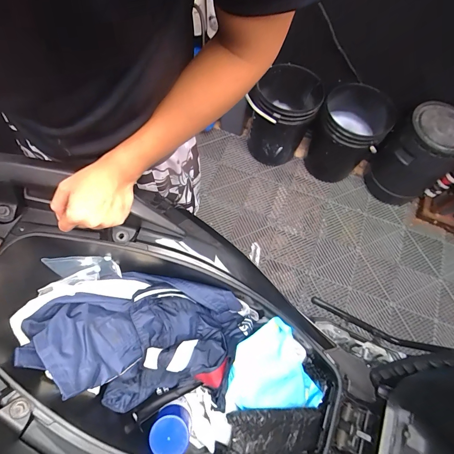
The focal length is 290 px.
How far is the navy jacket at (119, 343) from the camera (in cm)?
51.7
